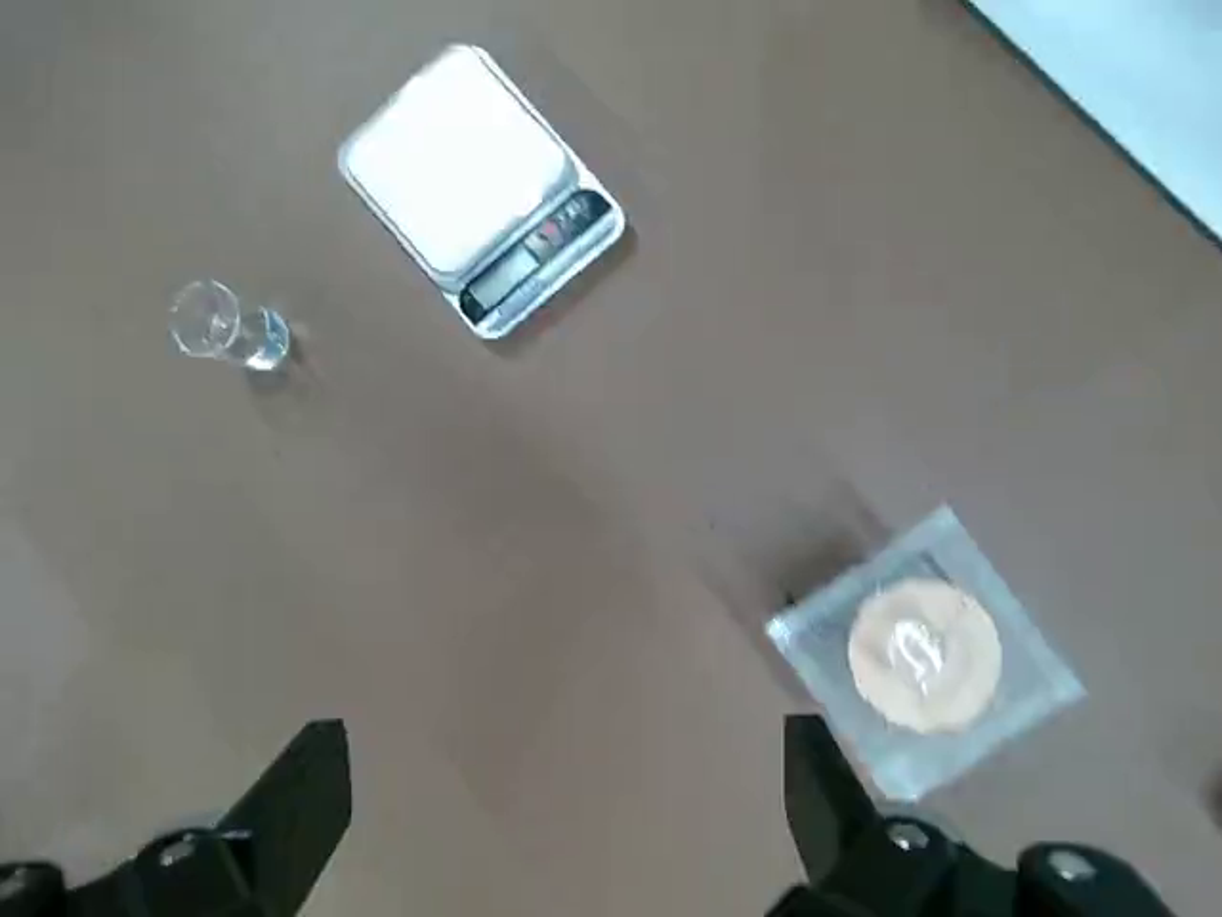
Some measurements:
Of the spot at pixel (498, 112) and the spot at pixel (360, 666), the spot at pixel (498, 112) is higher.
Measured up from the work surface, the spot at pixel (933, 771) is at 0.126m.
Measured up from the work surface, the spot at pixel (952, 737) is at 0.126m.
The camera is 0.570m above the work surface.
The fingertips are 0.414m off the work surface.
